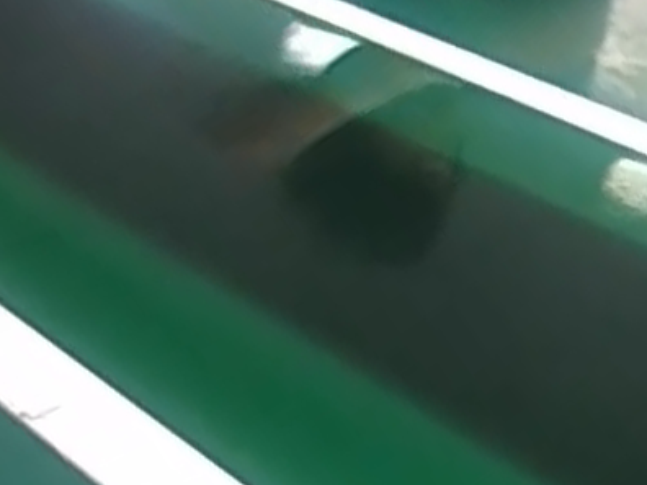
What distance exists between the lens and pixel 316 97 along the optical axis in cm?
125.4

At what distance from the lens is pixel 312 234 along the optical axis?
64.12 inches

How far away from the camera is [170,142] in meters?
1.848

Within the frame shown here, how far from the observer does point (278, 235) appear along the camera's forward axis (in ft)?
5.448

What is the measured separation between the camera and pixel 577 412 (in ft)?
3.782

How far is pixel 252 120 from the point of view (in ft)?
4.185
